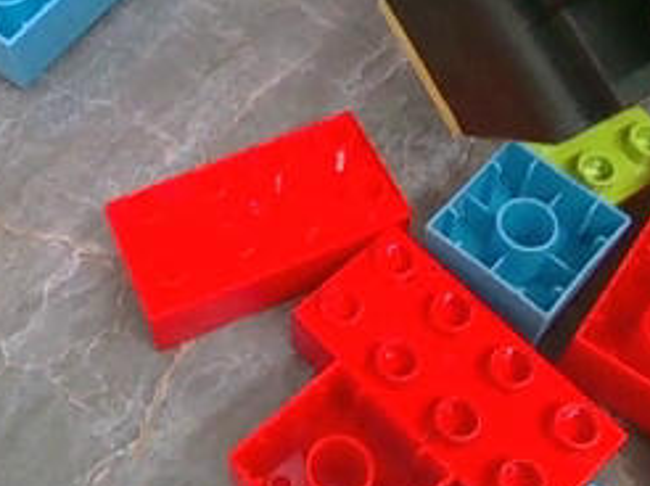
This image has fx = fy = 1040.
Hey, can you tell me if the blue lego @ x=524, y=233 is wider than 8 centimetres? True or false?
False.
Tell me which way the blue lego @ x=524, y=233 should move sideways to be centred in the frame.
left
